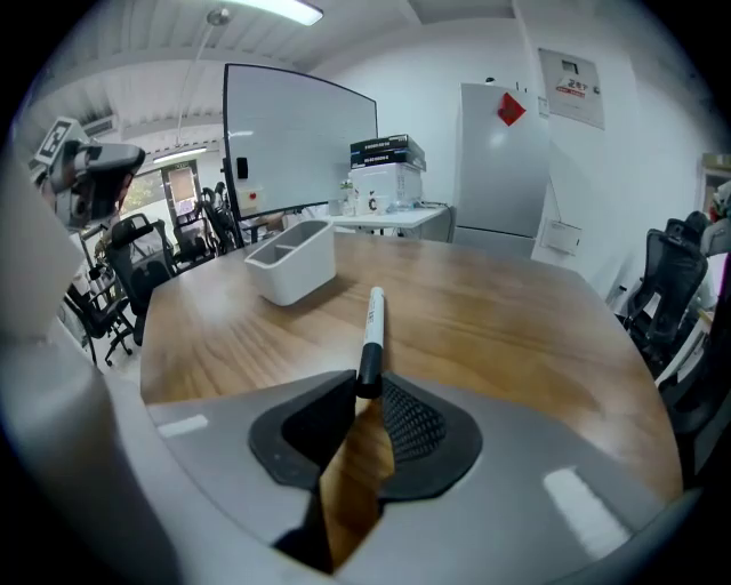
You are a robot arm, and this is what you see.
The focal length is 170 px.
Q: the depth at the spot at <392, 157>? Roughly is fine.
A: About 81cm
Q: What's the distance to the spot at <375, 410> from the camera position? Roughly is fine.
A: About 10cm
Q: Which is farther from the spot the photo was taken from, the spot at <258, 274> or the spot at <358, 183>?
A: The spot at <358, 183>
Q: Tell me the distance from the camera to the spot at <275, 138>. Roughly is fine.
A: About 70cm
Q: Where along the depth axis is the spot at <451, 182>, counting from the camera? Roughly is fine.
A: About 126cm
